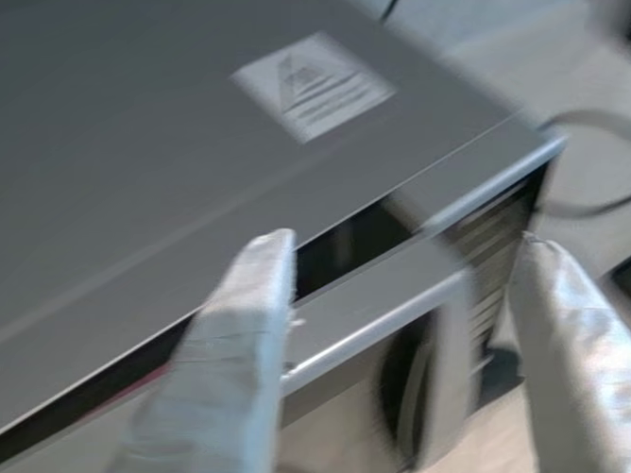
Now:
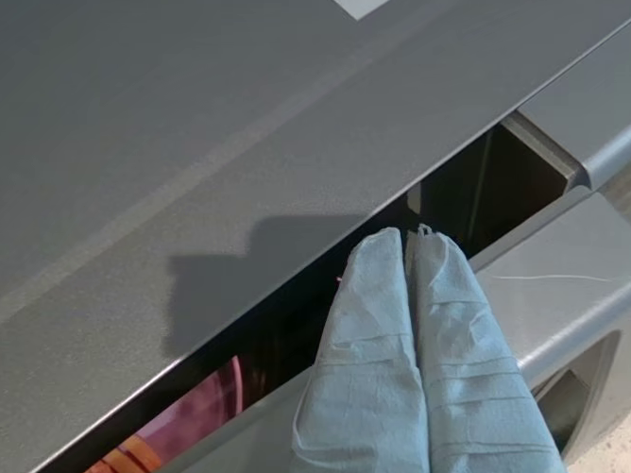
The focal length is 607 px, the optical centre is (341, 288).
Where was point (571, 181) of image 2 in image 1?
[419, 230]
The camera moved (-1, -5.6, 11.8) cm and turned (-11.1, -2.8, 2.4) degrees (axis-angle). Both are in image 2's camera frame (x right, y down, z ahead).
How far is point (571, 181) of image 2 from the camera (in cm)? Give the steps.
Same point in image 1: (419, 230)
Lens distortion: small
Without the rotation = (419, 230) rotated by (11.1, 2.8, -2.4) degrees = (448, 103)
Disparity in x = 448 - 571 = -123 px
Pixels from centre = 448 - 341 = 107 px
Depth = (focal length × move right - pixels from centre × move ahead) / disparity = (607 × (-1) - 107 × 11.8) / (-123) = (-607 - 1262.6) / (-123) = -1869.6 / (-123) = 15.2 cm
